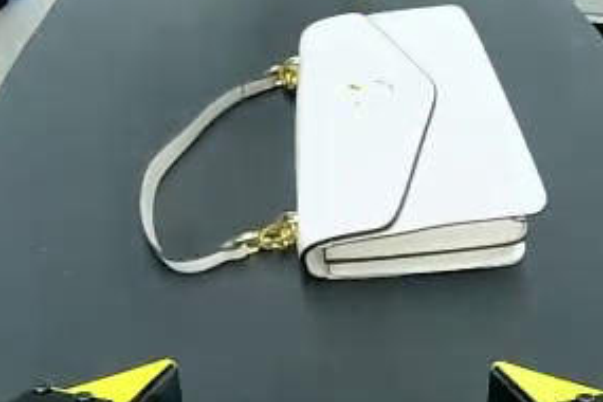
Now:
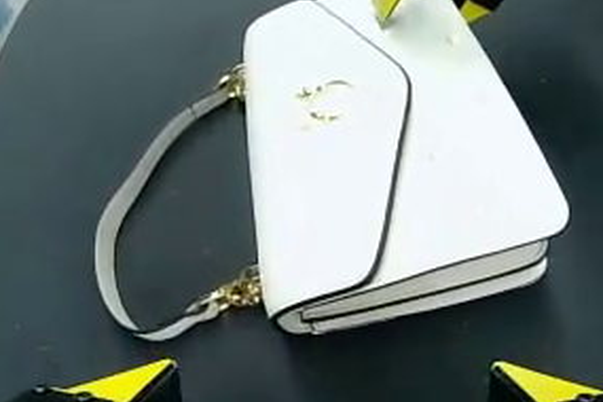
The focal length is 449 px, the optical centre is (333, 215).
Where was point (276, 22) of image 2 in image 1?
[328, 28]
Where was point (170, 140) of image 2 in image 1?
[219, 110]
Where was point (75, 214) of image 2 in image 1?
[118, 161]
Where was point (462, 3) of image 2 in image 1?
[483, 36]
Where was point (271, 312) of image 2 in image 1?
[302, 247]
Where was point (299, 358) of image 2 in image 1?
[316, 301]
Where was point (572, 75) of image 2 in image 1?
[564, 112]
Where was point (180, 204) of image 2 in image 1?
[222, 164]
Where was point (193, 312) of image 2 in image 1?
[229, 247]
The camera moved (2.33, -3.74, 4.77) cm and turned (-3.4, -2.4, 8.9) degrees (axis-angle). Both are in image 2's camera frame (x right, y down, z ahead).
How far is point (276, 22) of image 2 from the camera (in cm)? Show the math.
Same point in image 1: (328, 28)
Lens distortion: too large to triangulate
Depth by eye: about 26.5 cm
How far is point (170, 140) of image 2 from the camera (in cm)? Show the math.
Same point in image 1: (219, 110)
Lens distortion: too large to triangulate
Depth by eye: about 30.1 cm
